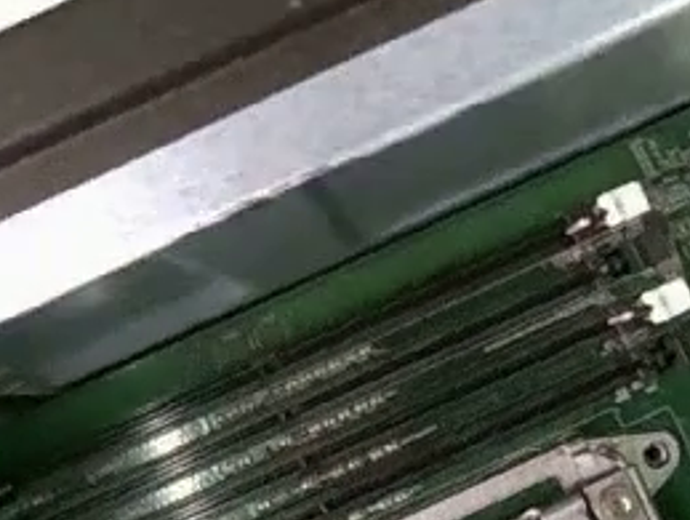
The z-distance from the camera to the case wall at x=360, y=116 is 0.074 m.
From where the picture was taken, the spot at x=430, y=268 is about 0.219 m away.
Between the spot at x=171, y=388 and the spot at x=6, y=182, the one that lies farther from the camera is the spot at x=171, y=388.
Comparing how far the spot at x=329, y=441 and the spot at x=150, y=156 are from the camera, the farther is the spot at x=329, y=441.
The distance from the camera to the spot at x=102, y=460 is 0.222 m.
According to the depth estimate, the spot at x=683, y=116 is 0.219 m from the camera.
